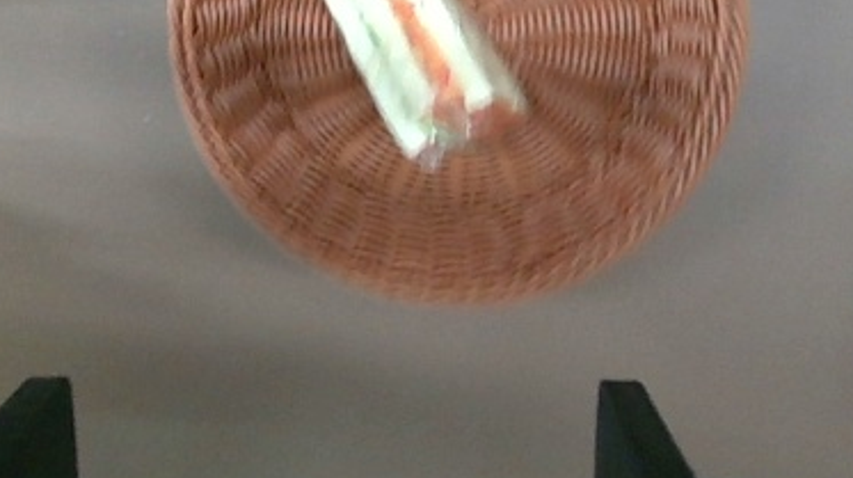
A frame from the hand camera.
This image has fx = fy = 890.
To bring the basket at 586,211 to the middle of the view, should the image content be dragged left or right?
left
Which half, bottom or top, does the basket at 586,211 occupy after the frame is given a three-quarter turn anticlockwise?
bottom
